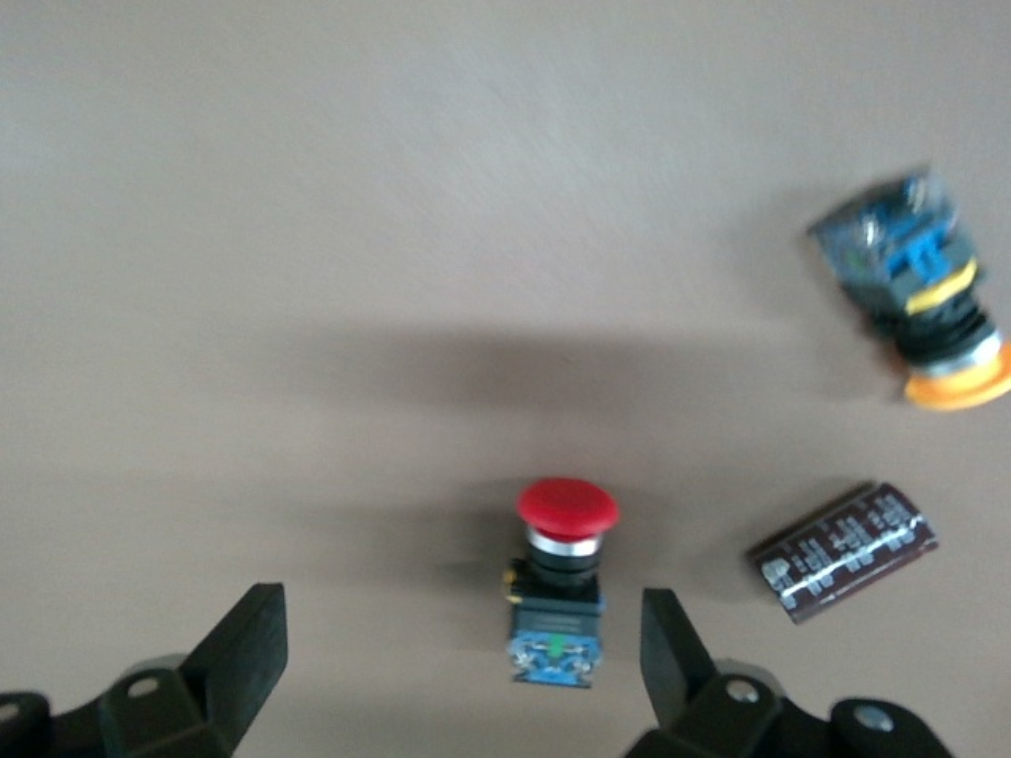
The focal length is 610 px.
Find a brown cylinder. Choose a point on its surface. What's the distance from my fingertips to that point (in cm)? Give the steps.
Where the fingertips would meet: at (469, 603), depth ≈ 16.4 cm
Brown cylinder: at (844, 551), depth ≈ 22.8 cm
Forward = object depth - fingertip depth = 22.8 - 16.4 = 6.4 cm
Right of the fingertips ≈ 13.7 cm
Down from the fingertips ≈ 0.4 cm
Straight-line distance = sqrt(forward^2 + right^2 + down^2) = sqrt(6.4^2 + 13.7^2 + 0.4^2) = 15.1 cm
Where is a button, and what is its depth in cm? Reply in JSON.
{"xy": [564, 575], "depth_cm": 22.8}
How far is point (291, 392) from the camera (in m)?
0.253
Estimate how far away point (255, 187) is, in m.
0.237
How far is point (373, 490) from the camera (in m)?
0.260
